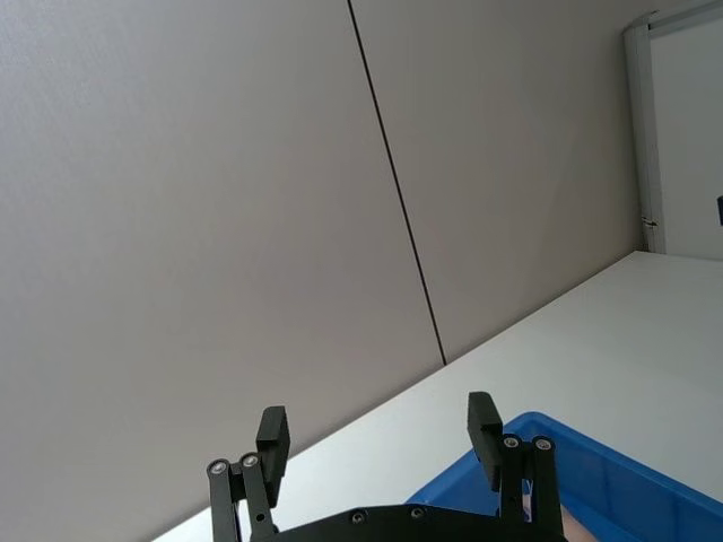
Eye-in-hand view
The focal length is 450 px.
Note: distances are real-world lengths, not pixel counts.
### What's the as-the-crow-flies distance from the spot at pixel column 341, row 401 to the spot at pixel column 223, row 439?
About 0.147 meters.

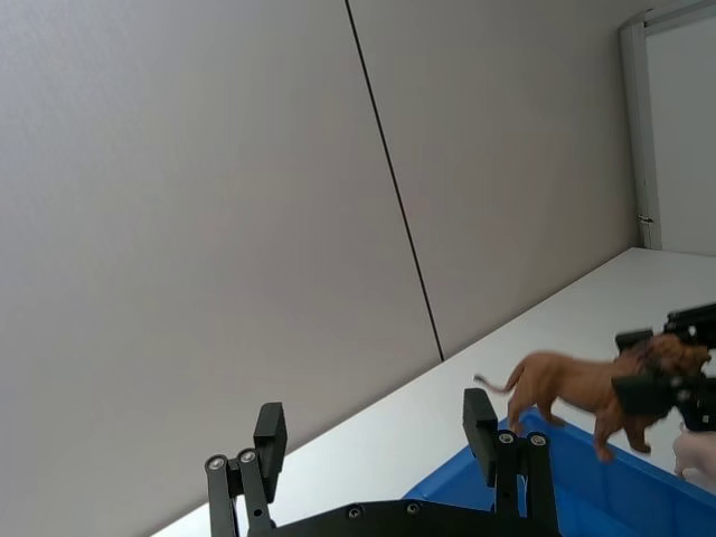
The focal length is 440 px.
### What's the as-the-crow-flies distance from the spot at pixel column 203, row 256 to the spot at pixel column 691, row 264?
About 0.701 meters.

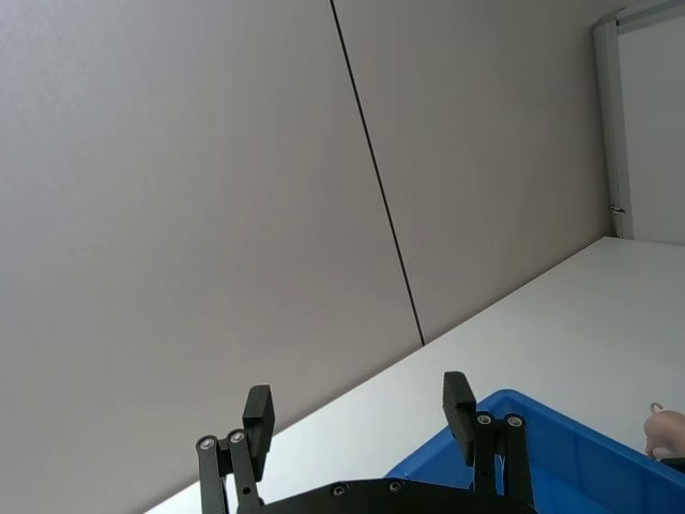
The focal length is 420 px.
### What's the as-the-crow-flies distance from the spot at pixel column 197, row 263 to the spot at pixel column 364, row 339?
About 0.247 meters.

